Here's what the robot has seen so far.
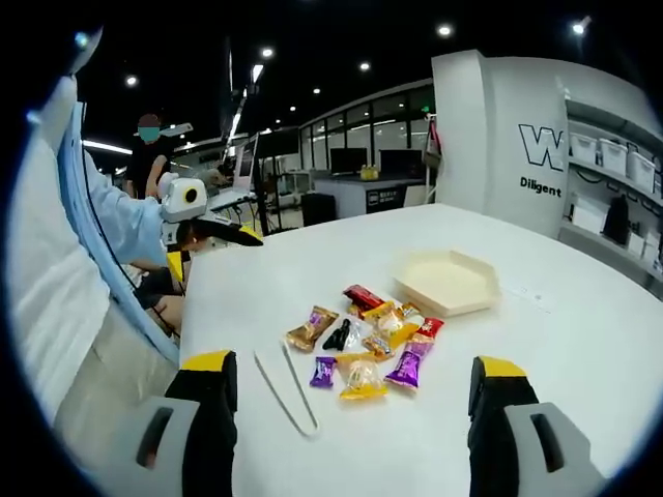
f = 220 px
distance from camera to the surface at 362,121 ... 4.17 m
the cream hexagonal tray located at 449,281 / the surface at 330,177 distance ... 2.88 m
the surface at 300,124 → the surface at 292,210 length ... 3.06 m
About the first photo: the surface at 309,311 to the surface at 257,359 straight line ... 0.12 m
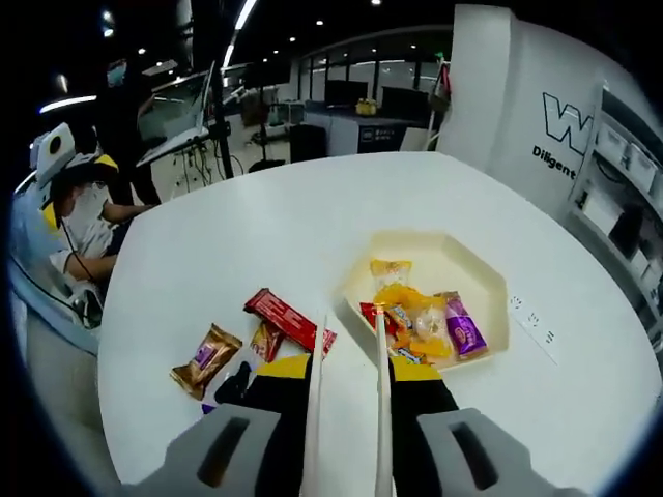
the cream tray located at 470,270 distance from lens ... 0.28 m
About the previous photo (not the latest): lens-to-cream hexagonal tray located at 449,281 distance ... 0.40 m
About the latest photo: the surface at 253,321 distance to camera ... 0.22 m
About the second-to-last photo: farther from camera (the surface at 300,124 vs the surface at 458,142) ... the surface at 300,124
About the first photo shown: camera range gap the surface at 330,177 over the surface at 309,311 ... 2.63 m
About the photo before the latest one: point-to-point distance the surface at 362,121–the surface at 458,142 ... 2.85 m
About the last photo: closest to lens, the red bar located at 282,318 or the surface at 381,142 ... the red bar located at 282,318
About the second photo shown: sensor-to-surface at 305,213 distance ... 0.39 m
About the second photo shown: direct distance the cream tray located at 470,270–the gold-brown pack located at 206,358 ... 0.34 m
